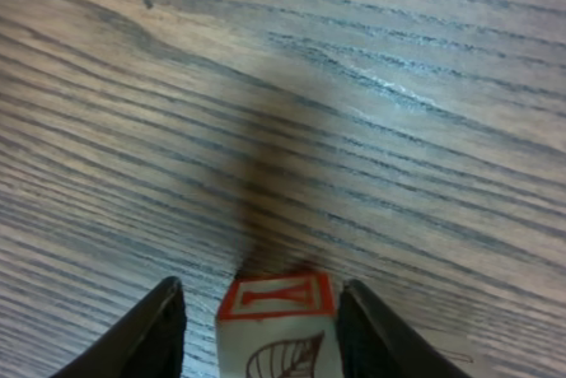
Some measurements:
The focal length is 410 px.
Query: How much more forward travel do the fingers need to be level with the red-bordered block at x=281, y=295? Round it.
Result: 1 centimeter
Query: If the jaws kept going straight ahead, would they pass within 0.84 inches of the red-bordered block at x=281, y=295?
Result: Yes
